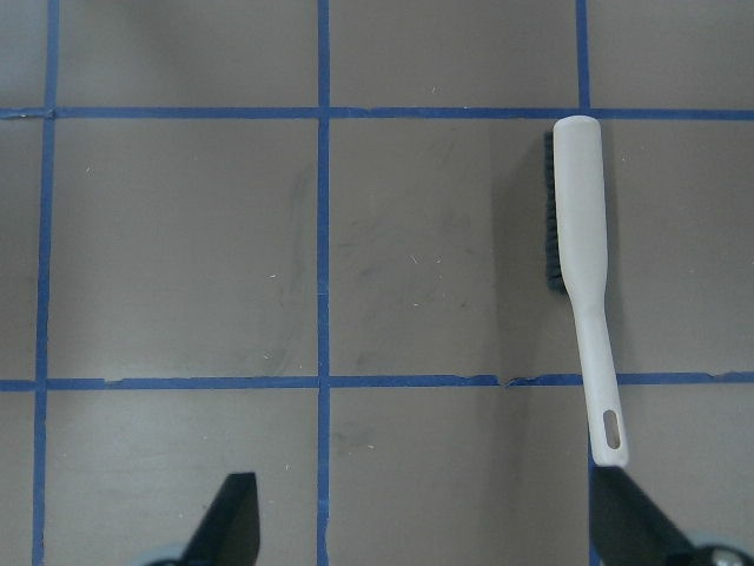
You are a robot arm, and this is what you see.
Input: Find the gripper displacement, left-right and up-down in the camera view, that aligns it with the brush handle seen at (577, 138). Answer in millimetres.
Output: 144 mm to the right, then 145 mm up
Input: So how far away from us is the brush handle seen at (577, 138) in this picture? Answer in millimetres.
Output: About 435 mm
